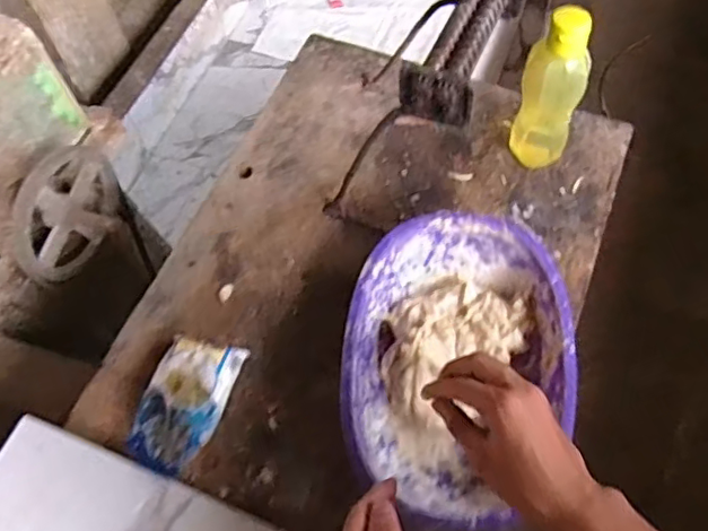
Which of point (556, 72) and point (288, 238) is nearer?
point (556, 72)

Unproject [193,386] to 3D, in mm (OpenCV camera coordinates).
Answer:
(-161, 122, 680)

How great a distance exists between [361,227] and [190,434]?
296 mm

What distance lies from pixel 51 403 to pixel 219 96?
1211 mm

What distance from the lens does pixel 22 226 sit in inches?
35.46

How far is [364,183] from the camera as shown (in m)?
0.807

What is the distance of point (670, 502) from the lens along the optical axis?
167.8 cm

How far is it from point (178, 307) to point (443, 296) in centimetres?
30.1

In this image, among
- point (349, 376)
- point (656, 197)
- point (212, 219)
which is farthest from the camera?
point (656, 197)

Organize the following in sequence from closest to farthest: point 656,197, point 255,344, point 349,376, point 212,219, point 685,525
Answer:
1. point 349,376
2. point 255,344
3. point 212,219
4. point 685,525
5. point 656,197

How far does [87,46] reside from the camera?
1.951 metres

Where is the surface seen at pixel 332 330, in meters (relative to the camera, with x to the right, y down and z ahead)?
(-0.022, 0.071, 0.735)

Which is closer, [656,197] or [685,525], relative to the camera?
[685,525]

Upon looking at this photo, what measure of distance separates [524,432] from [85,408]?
47.8 cm

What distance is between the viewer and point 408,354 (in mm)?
647

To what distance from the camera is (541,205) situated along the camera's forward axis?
778 millimetres

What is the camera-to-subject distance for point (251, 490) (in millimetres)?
657

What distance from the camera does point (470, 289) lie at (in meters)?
0.716

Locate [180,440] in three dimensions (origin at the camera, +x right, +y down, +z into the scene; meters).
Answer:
(-0.170, 0.171, 0.668)

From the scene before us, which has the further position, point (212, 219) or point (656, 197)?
point (656, 197)

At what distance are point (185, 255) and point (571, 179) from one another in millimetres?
481

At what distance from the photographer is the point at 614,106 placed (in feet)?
7.080

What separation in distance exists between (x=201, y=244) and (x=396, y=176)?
0.253 metres
